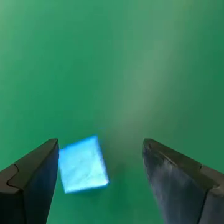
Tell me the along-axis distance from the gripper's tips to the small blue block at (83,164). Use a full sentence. Along the gripper's pointing direction, the small blue block at (83,164) lies ahead of the fingertips by 1.6 cm.
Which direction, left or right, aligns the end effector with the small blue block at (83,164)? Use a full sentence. From the hand's current position, the small blue block at (83,164) is to the left.
